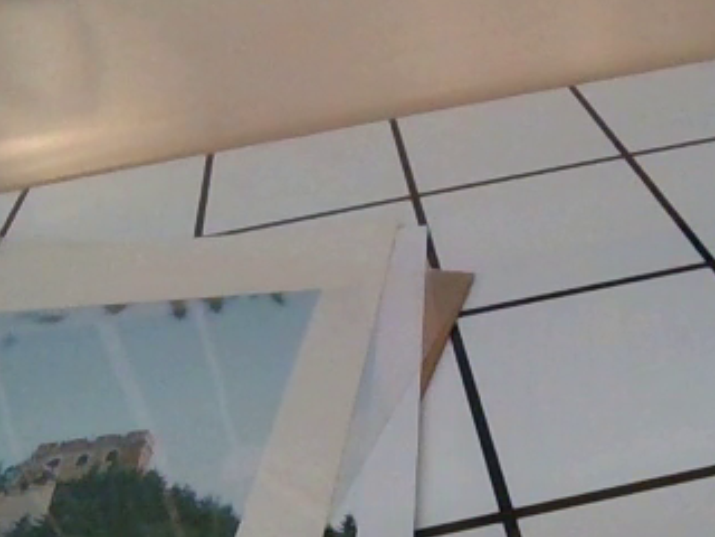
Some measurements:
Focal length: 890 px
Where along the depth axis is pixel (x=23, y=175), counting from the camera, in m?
0.501 m
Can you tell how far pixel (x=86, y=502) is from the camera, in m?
0.269 m
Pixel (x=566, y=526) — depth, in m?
0.224 m
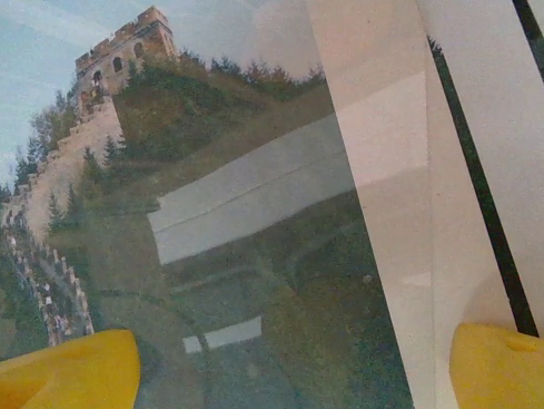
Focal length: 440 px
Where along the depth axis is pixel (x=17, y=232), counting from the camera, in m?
0.164 m
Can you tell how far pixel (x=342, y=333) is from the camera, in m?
0.106 m
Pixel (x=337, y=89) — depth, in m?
0.106 m
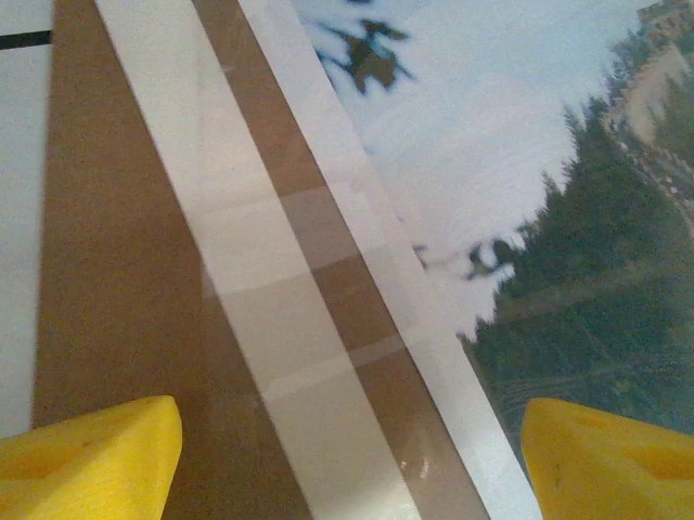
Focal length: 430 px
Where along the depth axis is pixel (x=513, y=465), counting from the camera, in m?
0.125 m
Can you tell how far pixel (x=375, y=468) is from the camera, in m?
0.113 m
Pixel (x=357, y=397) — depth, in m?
0.116 m
